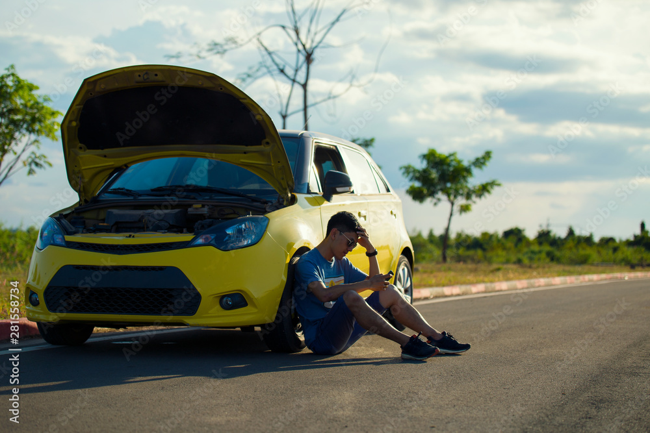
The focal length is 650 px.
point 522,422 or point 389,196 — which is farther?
point 389,196

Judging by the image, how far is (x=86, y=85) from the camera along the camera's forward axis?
493 cm

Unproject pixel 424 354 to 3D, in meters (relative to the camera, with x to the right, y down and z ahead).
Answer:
(0.73, 1.01, 4.73)

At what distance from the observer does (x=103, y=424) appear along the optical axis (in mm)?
3008

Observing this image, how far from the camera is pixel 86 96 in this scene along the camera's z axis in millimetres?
5023

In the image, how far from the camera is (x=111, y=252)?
457 cm

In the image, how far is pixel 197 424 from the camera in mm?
3018

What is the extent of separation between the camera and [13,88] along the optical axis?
38.8 ft

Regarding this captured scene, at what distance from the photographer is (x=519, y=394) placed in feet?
12.3

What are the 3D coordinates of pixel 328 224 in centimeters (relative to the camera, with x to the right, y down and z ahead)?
(3, 7, 500)

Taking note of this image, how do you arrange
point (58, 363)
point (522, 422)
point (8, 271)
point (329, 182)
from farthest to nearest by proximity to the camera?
point (8, 271), point (329, 182), point (58, 363), point (522, 422)

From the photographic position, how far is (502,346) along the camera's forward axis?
18.1 feet

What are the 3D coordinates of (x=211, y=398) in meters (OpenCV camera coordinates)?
(-0.61, 0.99, 3.50)

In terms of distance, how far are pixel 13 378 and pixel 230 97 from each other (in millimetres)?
2400

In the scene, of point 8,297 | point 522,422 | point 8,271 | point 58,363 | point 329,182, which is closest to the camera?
point 522,422

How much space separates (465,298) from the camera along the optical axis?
35.7 ft

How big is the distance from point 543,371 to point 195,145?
3.19 metres

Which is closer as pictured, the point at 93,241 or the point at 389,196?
the point at 93,241

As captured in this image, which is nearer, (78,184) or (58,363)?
(58,363)

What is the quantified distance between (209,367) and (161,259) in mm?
805

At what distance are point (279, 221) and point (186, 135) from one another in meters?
1.17

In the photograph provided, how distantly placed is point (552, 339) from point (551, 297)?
5737 millimetres

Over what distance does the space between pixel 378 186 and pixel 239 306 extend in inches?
115
